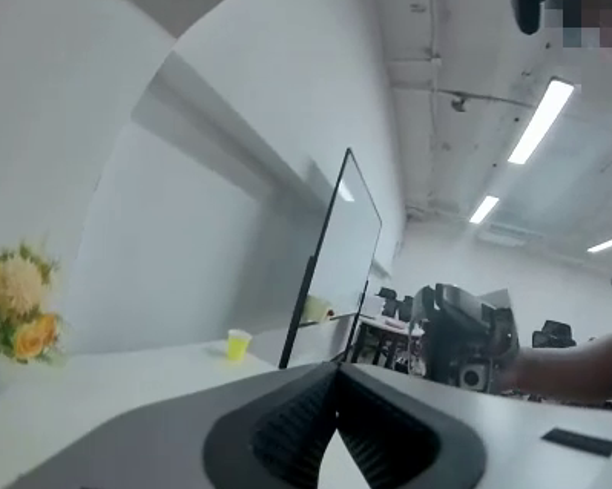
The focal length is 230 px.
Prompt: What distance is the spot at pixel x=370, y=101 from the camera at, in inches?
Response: 67.0 inches.

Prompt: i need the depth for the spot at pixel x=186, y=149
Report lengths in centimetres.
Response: Somewhere near 71.4 centimetres.

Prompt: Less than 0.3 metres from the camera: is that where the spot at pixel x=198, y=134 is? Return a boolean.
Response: False

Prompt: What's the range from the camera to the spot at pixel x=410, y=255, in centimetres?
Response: Roughly 498.3 centimetres from the viewpoint.

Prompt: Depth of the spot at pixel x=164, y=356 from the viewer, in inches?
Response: 21.0 inches.

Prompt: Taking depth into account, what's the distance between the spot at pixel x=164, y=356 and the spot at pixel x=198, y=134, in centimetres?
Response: Just about 69.4 centimetres.

